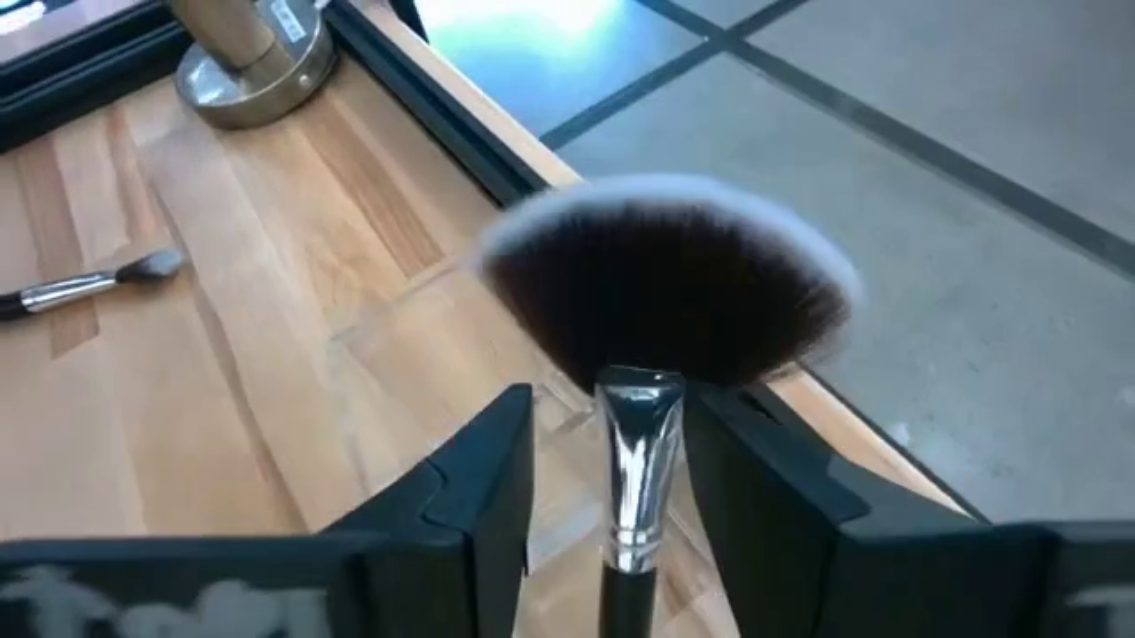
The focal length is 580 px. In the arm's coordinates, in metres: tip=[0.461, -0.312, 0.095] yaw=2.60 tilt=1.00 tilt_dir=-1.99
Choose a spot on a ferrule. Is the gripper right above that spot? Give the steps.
Ferrule: pixel (641, 442)
Spot straight below the gripper: (619, 412)
Gap right in the picture: about 0.003 m
Gap up in the picture: about -0.005 m
Picture right, in the arm's axes = (cos(yaw), sin(yaw)) = (cos(2.60), sin(2.60)) = (-0.857, 0.516)
Picture up, in the arm's axes = (-sin(yaw), cos(yaw)) = (-0.516, -0.857)
Move = gap right * picture right + gap up * picture up = 0.003 * (-0.857, 0.516) + (-0.005) * (-0.516, -0.857) = (0.000, 0.006) m
New position = tip + move = (0.461, -0.312) + (0.000, 0.006) = (0.461, -0.306) m
Distance to move = sqrt(0.000^2 + 0.006^2) = 0.006 m
Lined up (within 0.02 m)? 0.006 < 0.02, so yes
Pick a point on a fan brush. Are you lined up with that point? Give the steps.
Fan brush: pixel (665, 303)
Spot straight below the gripper: (619, 412)
Gap right in the picture: about 0.011 m
Gap up in the picture: about 0.015 m
Picture right, in the arm's axes = (cos(yaw), sin(yaw)) = (cos(2.60), sin(2.60)) = (-0.857, 0.516)
Picture up, in the arm's axes = (-sin(yaw), cos(yaw)) = (-0.516, -0.857)
Move = gap right * picture right + gap up * picture up = 0.011 * (-0.857, 0.516) + 0.015 * (-0.516, -0.857) = (-0.017, -0.007) m
New position = tip + move = (0.461, -0.312) + (-0.017, -0.007) = (0.444, -0.319) m
Distance to move = sqrt((-0.017)^2 + (-0.007)^2) = 0.018 m
Lined up (within 0.02 m)? 0.018 < 0.02, so yes
